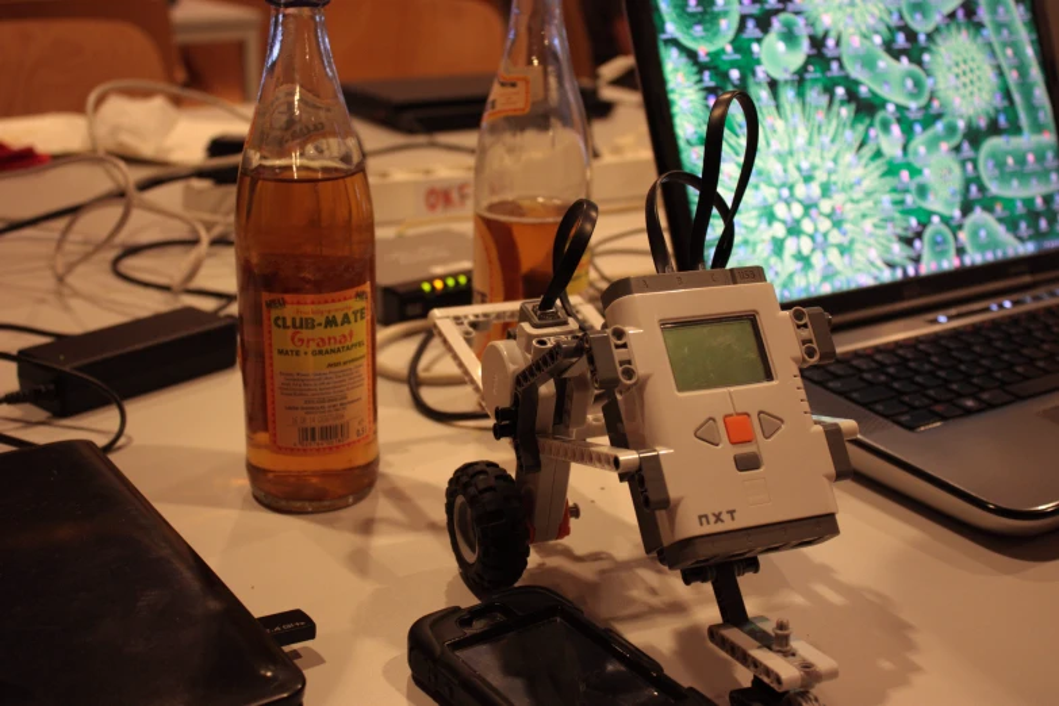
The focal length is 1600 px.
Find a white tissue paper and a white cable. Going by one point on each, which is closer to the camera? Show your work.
White tissue paper: at (135, 126), depth ≈ 133.8 cm
White cable: at (156, 207), depth ≈ 112.7 cm
Compare the depths: 112.7 < 133.8
Closer to the camera: white cable
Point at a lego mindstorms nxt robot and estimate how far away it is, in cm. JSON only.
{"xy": [657, 428], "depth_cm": 63.8}
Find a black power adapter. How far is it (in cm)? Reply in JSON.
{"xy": [127, 359], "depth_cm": 90.2}
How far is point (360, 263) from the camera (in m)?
0.780
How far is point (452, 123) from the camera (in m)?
1.469
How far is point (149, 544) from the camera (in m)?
0.682
